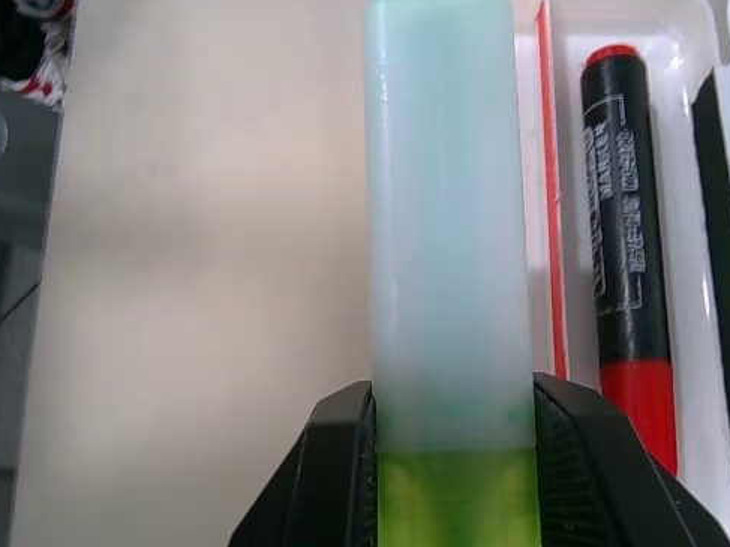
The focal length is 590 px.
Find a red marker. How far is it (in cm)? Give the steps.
Pixel: (619, 164)
Endpoints: (594, 263), (661, 258)
Span in the image = √((661 − 594)² + (263 − 258)²) = 67 px
Real span ≈ 1.7 cm
Depth = focal length × real span ÷ span in the image = 590 × 1.7 ÷ 67 = 15.0 cm
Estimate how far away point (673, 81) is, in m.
0.176
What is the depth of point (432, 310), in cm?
8.8
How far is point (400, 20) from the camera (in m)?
0.093
